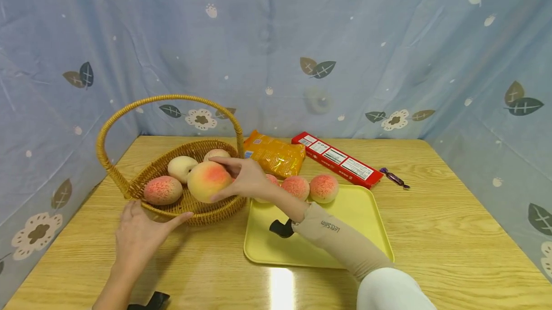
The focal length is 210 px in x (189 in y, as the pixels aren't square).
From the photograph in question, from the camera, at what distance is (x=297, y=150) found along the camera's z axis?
2.005ft

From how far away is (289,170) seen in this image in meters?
0.568

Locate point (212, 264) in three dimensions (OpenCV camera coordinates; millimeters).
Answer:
(-125, 237, 415)

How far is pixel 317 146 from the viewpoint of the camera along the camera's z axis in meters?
0.640

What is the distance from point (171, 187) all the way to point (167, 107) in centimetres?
29.2

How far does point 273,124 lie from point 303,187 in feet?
0.920

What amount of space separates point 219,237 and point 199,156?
25.8 cm

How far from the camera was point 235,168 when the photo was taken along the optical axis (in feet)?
1.306

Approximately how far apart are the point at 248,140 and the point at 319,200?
300mm

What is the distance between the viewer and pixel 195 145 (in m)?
0.571

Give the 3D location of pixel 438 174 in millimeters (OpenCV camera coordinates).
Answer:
(473, 63, 615)

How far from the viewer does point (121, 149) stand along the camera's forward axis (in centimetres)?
61.5

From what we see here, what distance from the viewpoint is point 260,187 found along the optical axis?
0.349 metres

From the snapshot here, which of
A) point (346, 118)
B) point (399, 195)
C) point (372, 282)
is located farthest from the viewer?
point (346, 118)

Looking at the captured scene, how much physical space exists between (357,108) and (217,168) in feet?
1.509

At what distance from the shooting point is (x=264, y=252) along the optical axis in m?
0.428

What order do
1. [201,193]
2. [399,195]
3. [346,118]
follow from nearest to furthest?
[201,193]
[399,195]
[346,118]

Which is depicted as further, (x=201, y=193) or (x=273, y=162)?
(x=273, y=162)

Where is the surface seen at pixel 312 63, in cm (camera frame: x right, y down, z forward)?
(9.0, -24.8, 51.3)

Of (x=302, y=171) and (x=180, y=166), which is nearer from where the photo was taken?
(x=180, y=166)

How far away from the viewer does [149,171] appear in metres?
0.499

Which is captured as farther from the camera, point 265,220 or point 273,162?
point 273,162

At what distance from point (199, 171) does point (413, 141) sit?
0.731m
